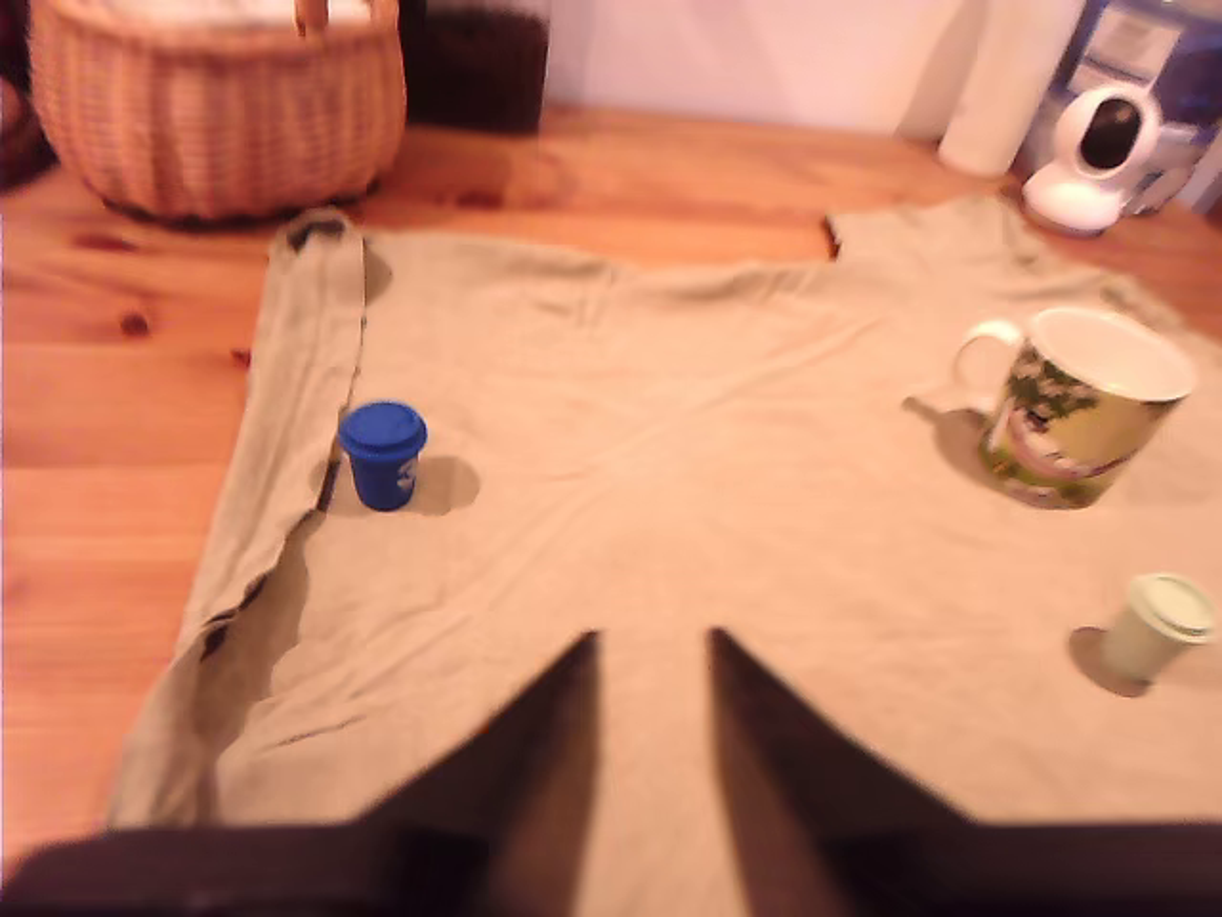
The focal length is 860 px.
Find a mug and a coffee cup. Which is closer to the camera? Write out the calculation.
Mug: at (1096, 381), depth ≈ 41.5 cm
Coffee cup: at (384, 434), depth ≈ 36.0 cm
Compare the depths: 36.0 < 41.5
Closer: coffee cup
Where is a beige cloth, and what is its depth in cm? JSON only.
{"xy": [684, 449], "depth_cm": 44.6}
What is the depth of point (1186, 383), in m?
0.431
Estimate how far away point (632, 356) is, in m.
0.504
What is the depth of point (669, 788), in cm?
30.4
